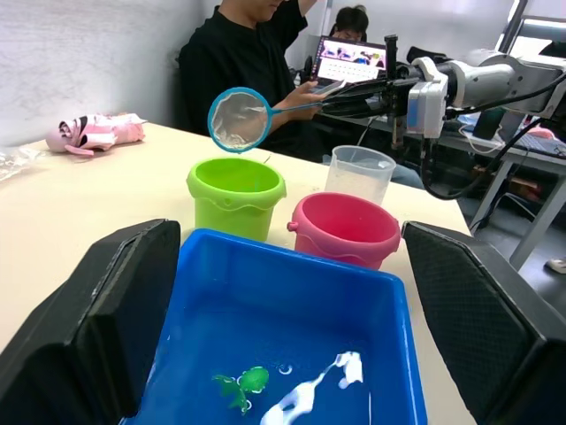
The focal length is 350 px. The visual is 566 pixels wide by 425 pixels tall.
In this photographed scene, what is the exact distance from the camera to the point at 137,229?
0.079 meters

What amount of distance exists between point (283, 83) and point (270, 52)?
0.106 m

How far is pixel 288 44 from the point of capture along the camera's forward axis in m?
1.154

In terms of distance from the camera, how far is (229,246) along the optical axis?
308 millimetres

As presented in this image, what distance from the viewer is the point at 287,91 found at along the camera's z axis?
1.136 m

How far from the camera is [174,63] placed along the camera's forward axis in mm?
929

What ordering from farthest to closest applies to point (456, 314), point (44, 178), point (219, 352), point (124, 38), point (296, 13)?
point (296, 13)
point (124, 38)
point (44, 178)
point (219, 352)
point (456, 314)

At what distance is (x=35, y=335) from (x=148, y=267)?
22 mm

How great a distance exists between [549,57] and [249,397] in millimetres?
426

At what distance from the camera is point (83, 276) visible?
0.062 m

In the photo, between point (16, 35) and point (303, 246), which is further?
point (16, 35)

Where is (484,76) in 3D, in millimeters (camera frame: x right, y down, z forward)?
(210, -140, 351)

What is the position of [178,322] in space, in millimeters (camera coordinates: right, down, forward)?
(-85, 92, 291)

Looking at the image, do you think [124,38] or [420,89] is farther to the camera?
[124,38]

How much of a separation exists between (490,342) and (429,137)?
0.978 feet

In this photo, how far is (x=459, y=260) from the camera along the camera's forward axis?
0.071 metres

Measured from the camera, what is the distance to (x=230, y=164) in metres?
0.416

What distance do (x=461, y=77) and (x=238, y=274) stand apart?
11.84 inches

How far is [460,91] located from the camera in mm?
360

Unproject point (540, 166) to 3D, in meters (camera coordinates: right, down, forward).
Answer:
(0.835, -0.146, 1.091)

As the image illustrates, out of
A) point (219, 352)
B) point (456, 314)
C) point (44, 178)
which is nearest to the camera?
point (456, 314)

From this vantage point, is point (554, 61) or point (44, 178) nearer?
point (554, 61)

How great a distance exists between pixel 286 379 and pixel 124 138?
564 millimetres
